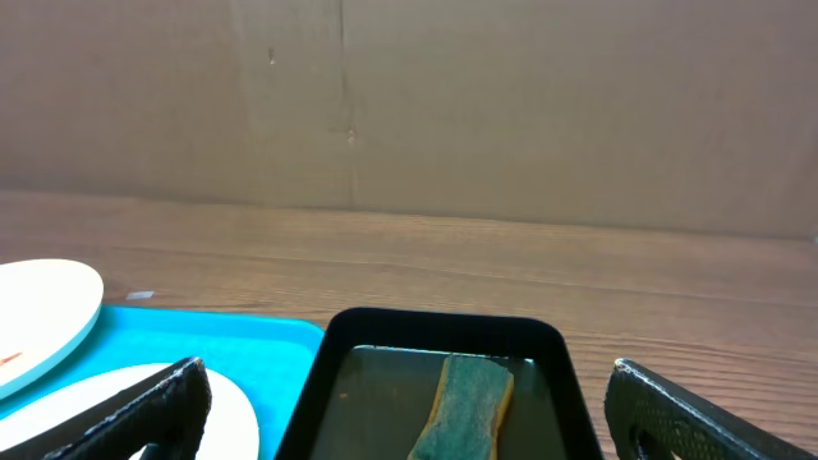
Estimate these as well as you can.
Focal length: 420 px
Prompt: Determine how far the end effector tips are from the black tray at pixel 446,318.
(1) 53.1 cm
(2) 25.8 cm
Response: 2

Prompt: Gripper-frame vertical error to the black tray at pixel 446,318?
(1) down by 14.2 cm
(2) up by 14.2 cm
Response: 1

